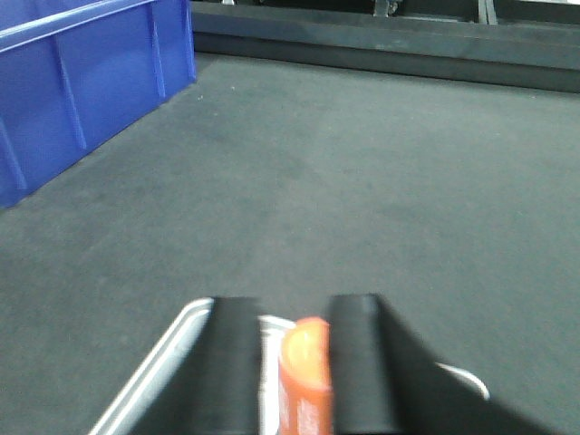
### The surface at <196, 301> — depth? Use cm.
37.4 centimeters.

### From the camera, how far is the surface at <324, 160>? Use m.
0.593 meters.

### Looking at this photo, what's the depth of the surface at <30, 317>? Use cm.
36.9 centimeters.

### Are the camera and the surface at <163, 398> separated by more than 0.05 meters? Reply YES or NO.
YES.

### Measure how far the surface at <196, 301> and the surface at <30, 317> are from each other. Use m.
0.134 meters.

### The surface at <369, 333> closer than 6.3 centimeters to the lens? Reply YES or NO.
NO.

